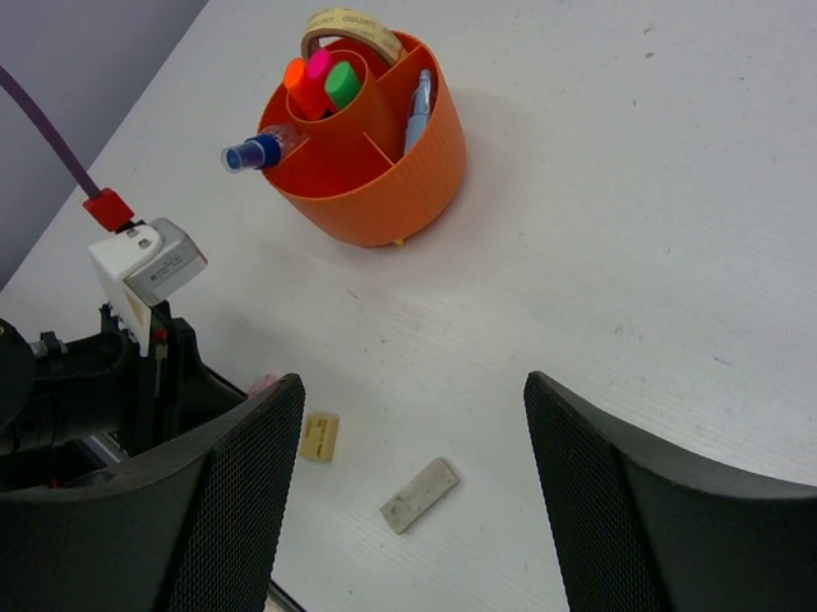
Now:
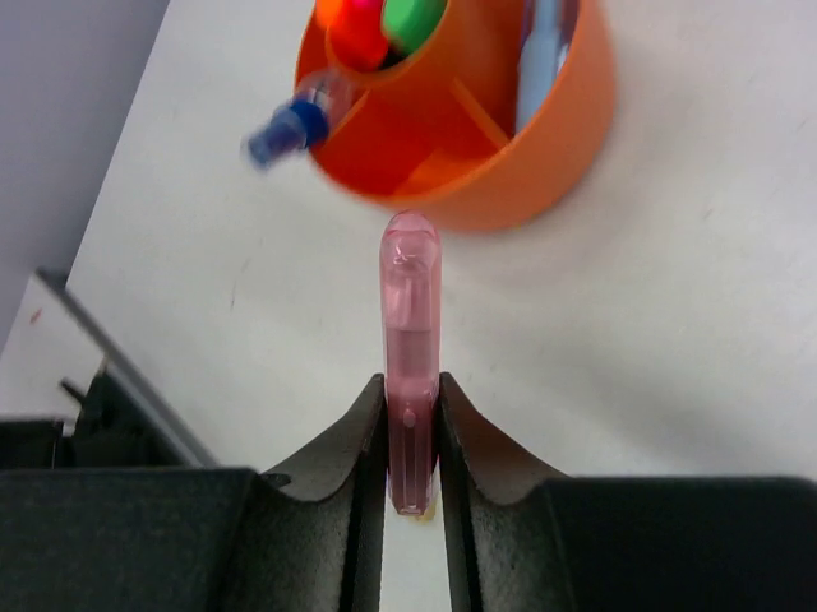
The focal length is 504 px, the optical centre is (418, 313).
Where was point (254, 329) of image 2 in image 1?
hidden
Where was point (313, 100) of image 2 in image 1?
[272, 137]
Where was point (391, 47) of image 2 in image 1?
[328, 108]
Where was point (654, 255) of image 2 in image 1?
[490, 259]
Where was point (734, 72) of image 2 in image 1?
[534, 157]
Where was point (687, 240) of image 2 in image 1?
[510, 250]
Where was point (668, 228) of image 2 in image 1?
[498, 243]
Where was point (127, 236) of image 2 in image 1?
[66, 264]
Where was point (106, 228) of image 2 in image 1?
[44, 259]
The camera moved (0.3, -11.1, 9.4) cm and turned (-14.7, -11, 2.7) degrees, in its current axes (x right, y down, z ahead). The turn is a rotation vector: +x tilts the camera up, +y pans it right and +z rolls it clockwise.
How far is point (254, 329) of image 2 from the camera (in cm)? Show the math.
Match in image 1: hidden, so can't triangulate
Estimated depth ≈ 39.3 cm
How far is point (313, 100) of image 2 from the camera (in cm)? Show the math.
Match in image 1: (272, 137)
Lens distortion: small
With the camera's turn undone = (272, 137) rotated by (14.7, 11, -2.7) degrees = (349, -9)
Shift in y = -9 - 100 = -109 px
Pixels from centre = -9 - 313 = -322 px
Depth = (focal length · move down - pixels from centre · move ahead) / shift = (504 · (-11.1) - (-322) · 9.4) / (-109) = (-5594.4 - (-3026.8)) / (-109) = -2567.6 / (-109) = 23.6 cm
